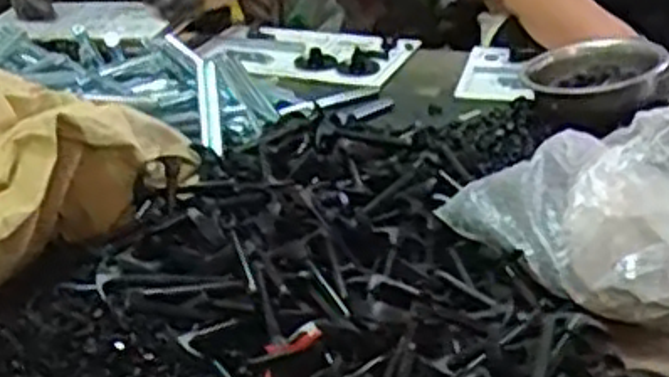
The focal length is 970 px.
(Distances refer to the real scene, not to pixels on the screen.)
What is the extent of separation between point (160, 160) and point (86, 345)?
29.3 centimetres

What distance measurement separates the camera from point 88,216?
3.463ft

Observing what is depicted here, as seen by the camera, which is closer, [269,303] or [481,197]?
[269,303]

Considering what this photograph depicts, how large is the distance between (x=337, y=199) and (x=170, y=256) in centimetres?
19.7

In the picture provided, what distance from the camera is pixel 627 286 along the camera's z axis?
2.854ft

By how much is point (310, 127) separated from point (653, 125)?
471 mm

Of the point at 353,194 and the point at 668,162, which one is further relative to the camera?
the point at 353,194

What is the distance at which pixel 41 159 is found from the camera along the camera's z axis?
979mm

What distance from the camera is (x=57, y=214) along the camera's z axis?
3.397 feet

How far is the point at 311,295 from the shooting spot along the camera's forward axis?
0.907 meters

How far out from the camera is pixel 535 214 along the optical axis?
3.201ft

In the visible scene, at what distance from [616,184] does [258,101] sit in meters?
0.666

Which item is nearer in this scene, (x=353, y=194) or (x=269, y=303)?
(x=269, y=303)

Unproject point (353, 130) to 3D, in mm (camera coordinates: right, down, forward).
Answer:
(23, -71, 1184)

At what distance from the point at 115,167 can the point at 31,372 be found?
289 mm

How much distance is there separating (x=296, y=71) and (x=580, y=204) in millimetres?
852

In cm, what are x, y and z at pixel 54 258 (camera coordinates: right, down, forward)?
(-29.8, 7.4, 103.0)

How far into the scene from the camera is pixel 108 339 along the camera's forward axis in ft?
2.759

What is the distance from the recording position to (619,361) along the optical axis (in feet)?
2.797

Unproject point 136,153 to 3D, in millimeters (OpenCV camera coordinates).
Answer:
(-217, -38, 1063)

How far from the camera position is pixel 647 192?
857 mm
